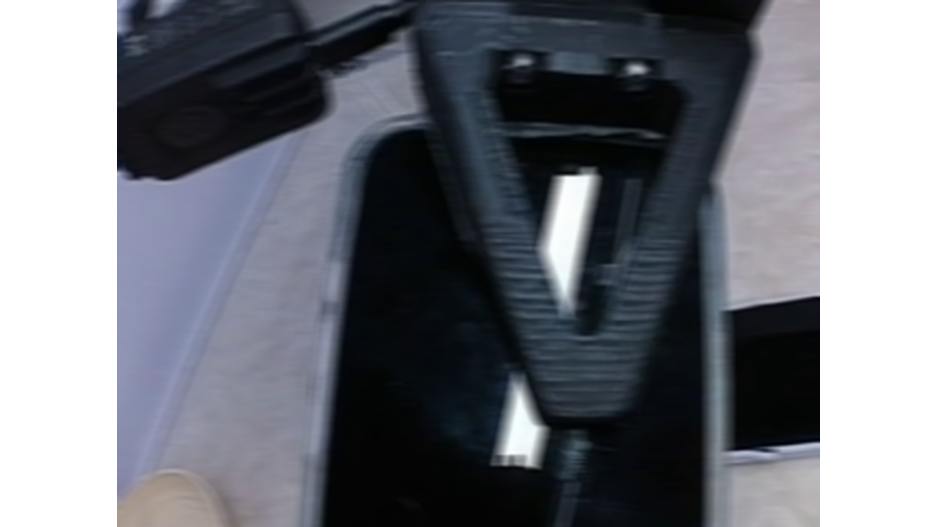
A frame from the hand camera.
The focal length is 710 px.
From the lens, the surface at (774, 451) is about 27.0 centimetres away.
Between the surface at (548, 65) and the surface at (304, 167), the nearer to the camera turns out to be the surface at (548, 65).
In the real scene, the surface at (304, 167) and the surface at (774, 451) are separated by 52.7 centimetres, point to point.
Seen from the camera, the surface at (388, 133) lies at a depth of 14.1 centimetres.
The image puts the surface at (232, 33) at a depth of 13.7 centimetres.
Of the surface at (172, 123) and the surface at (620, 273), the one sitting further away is the surface at (172, 123).
